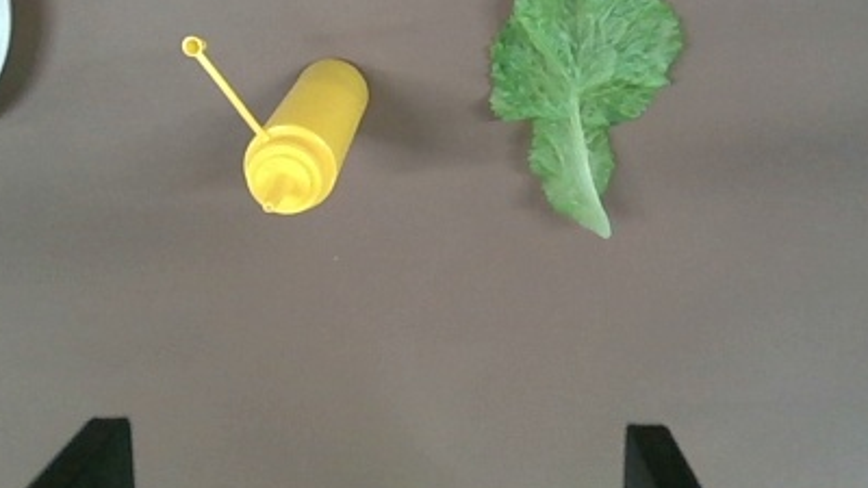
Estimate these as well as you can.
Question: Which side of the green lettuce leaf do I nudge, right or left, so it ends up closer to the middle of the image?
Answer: Right.

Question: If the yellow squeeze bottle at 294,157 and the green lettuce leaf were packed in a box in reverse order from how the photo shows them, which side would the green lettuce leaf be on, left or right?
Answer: Left.

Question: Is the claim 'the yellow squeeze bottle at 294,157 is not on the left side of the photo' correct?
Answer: No.

